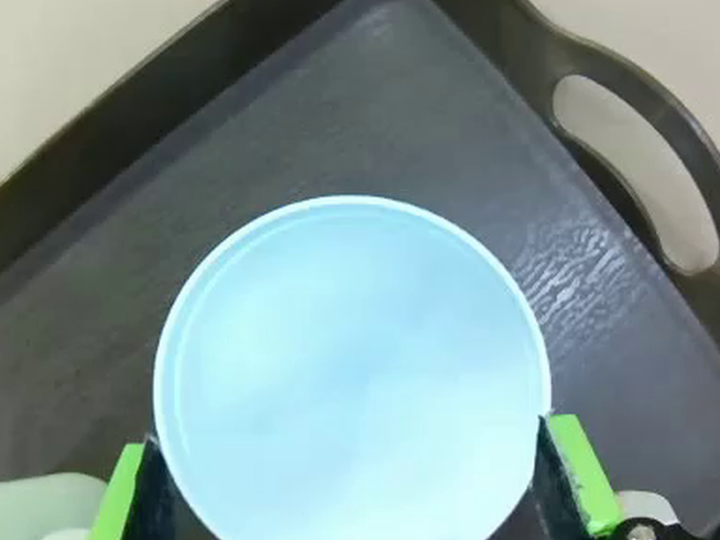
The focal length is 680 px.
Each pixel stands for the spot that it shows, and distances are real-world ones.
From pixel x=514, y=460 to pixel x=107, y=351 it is 0.159 meters.
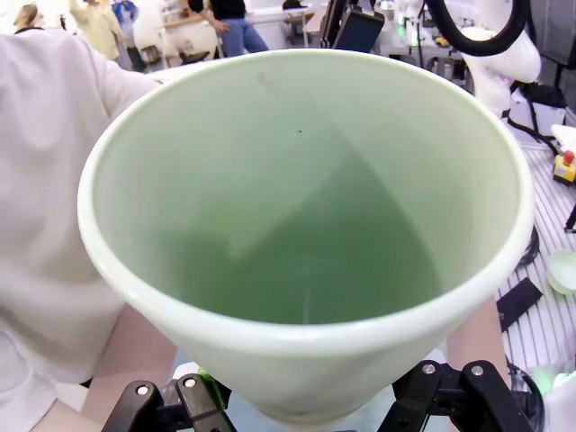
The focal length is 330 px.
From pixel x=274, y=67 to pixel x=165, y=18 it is 5.441 meters.
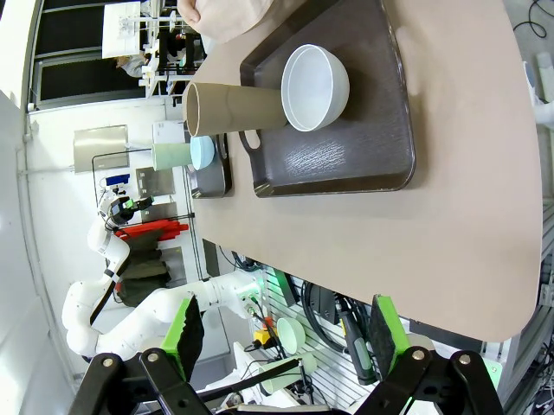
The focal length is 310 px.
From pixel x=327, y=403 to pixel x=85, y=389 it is 0.944 meters.
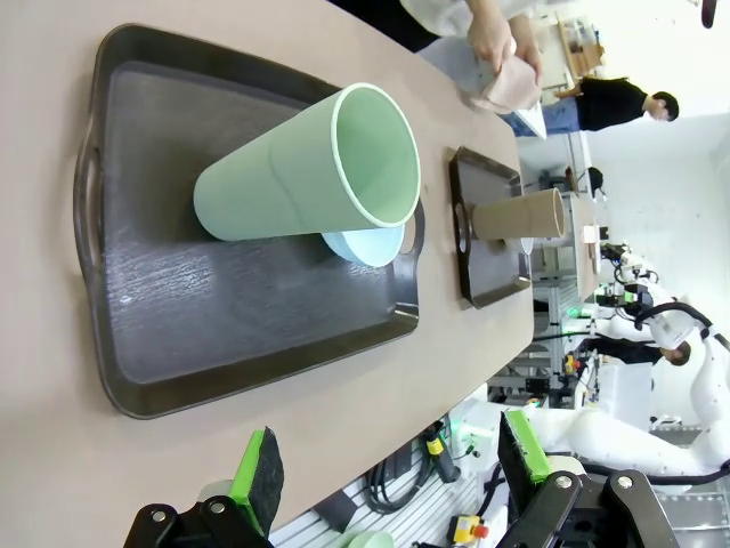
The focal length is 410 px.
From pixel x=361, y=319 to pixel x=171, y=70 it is 0.321 meters.
